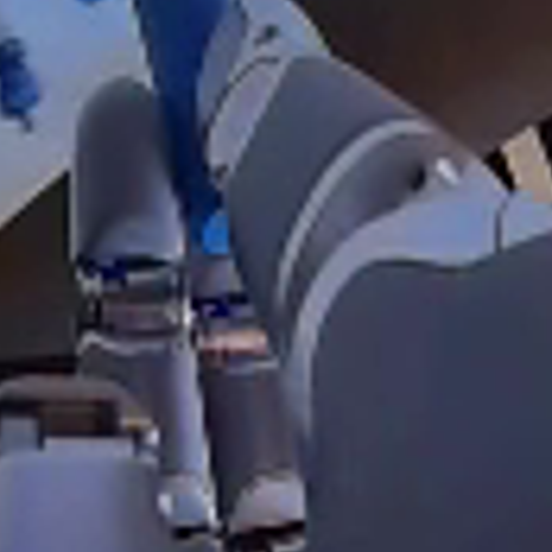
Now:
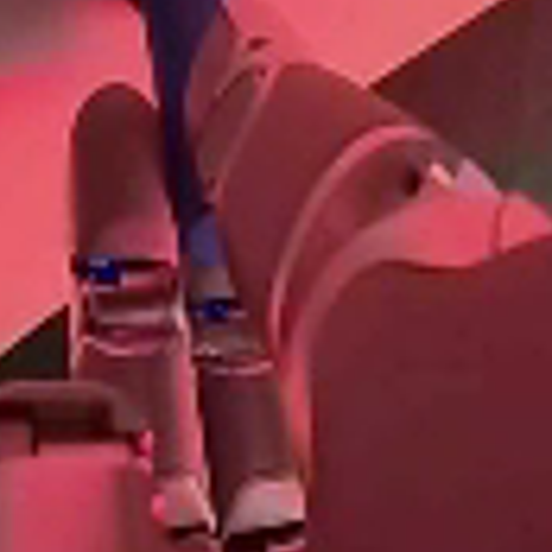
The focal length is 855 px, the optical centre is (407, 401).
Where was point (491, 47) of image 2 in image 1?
out of view
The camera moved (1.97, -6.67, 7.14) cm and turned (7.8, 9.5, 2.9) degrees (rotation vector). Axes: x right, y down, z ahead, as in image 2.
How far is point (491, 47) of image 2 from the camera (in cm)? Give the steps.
In image 1: out of view, so can't triangulate
Depth ~ 27.5 cm
